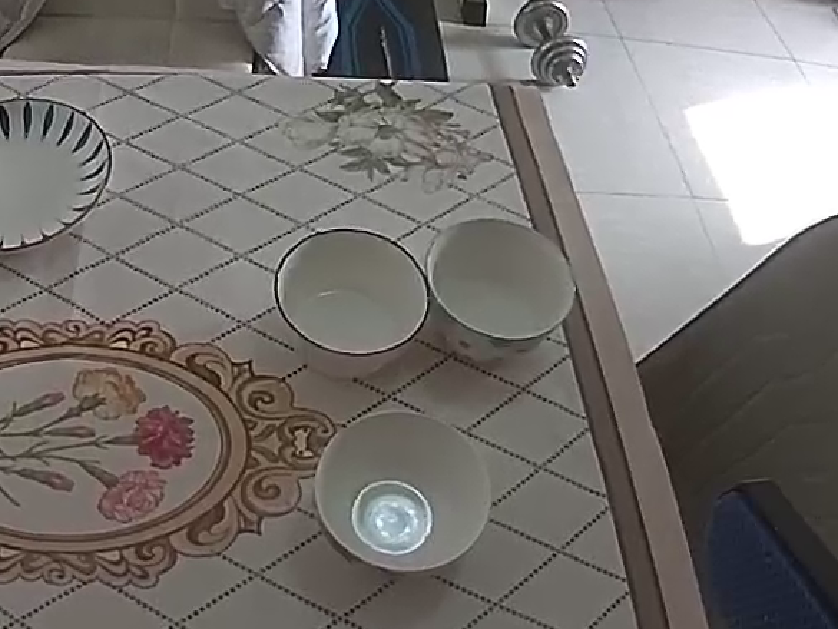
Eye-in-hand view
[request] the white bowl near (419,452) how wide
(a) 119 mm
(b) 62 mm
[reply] a
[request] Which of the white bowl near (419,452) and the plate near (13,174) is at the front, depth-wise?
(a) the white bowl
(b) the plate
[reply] a
